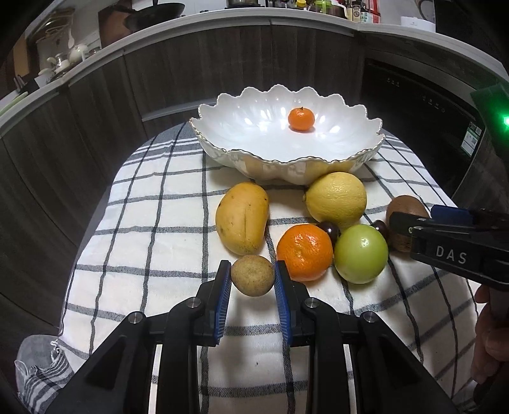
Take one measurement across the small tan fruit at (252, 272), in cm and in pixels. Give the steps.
Actual size ≈ 2.5 cm
Edges: (252, 254), (252, 296)
Apparent size = 296 - 254 = 42 px
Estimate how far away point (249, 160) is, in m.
0.175
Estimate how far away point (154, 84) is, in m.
0.587
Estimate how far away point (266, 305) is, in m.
0.144
